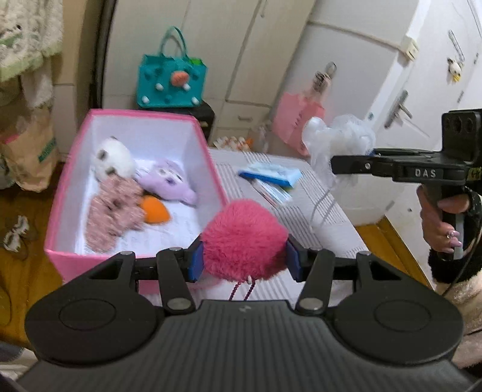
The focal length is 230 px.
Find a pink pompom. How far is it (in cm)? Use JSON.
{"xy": [245, 240], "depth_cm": 13.2}
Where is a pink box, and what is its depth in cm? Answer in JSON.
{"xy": [153, 135], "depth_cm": 40.3}
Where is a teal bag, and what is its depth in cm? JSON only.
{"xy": [156, 90], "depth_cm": 84.9}
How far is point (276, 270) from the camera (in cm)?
13.4
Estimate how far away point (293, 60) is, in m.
1.255
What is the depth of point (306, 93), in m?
1.130
